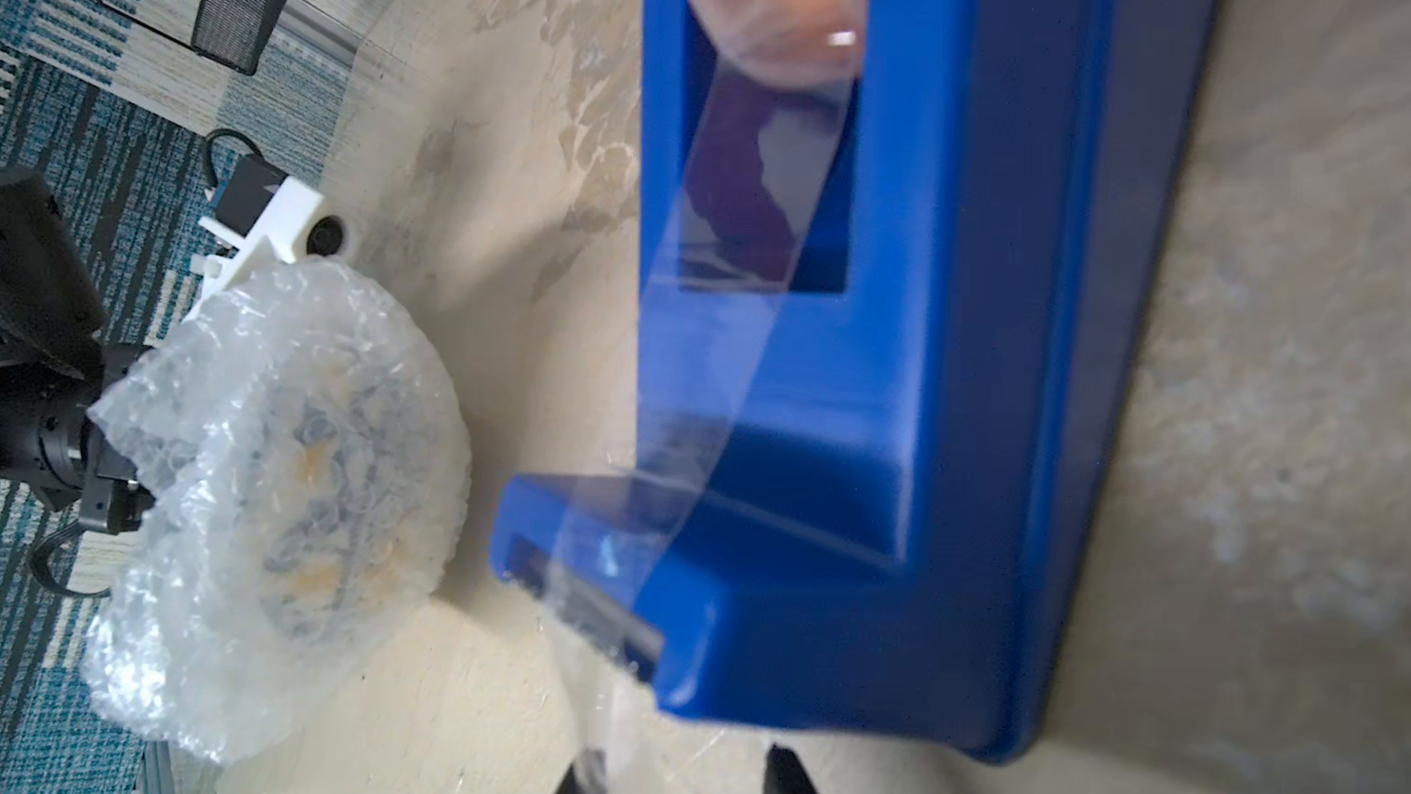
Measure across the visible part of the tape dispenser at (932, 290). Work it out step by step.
Actual size ≈ 7.3 cm
Endpoints: (640, 217), (1136, 341)
Apparent size = √((1136 − 640)² + (341 − 217)²) = 511 px
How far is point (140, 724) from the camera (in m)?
0.14
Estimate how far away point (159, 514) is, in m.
0.15
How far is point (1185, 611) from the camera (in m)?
0.08
